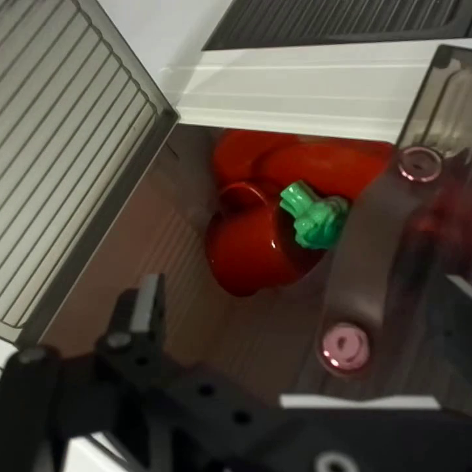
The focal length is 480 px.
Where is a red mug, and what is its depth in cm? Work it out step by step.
Position in the image: (257, 257)
Endpoints: (220, 211), (286, 284)
Size in the image = sqrt((286 - 220)**2 + (284 - 211)**2) = 98 px
Actual size ~ 9.4 cm
Depth = focal length * actual size / size in the image = 480 * 9.4 / 98 = 46.0 cm
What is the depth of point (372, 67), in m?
0.297
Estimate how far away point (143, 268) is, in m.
0.401
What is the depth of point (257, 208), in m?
0.436
